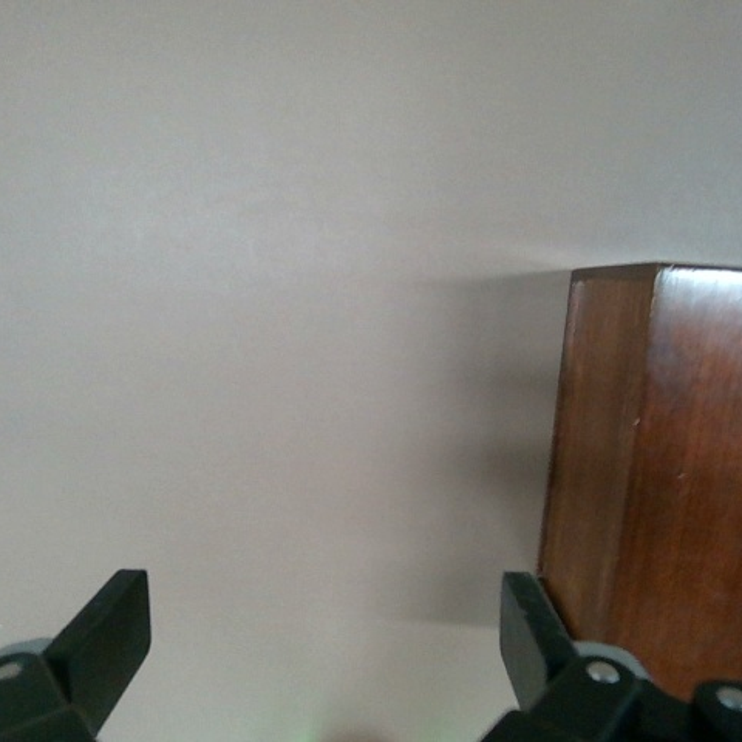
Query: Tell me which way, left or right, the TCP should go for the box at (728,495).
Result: Right
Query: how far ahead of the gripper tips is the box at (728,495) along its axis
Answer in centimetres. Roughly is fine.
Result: ~27 cm
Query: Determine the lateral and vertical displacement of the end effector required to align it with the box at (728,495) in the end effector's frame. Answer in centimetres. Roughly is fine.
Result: Right by 28 cm, down by 5 cm
